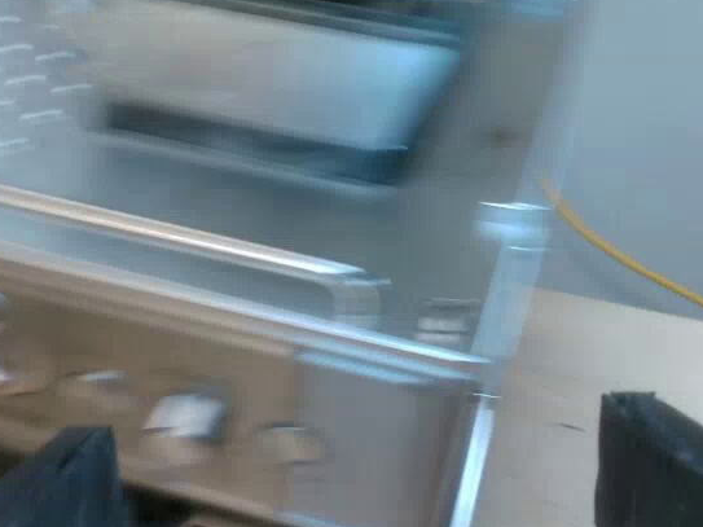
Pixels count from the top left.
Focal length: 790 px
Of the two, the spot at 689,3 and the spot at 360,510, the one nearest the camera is the spot at 360,510.
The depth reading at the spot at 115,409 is 0.253 m.
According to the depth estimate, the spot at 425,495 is 0.236 m from the camera.
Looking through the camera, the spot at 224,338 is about 0.216 m away.
